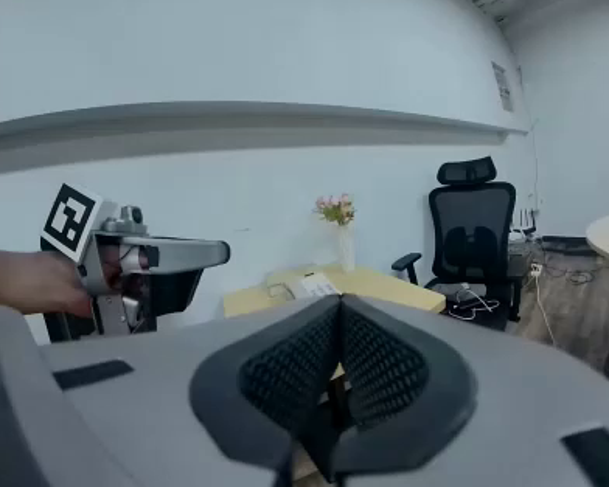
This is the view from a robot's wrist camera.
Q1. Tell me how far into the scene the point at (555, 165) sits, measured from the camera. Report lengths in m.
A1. approximately 1.759 meters

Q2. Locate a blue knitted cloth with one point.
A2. I don't see any blue knitted cloth in this image.

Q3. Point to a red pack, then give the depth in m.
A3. No red pack in view, so I can't say.

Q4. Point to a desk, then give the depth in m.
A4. (368, 284), 0.894 meters

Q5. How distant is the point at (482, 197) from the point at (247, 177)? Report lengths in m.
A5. approximately 1.263 meters

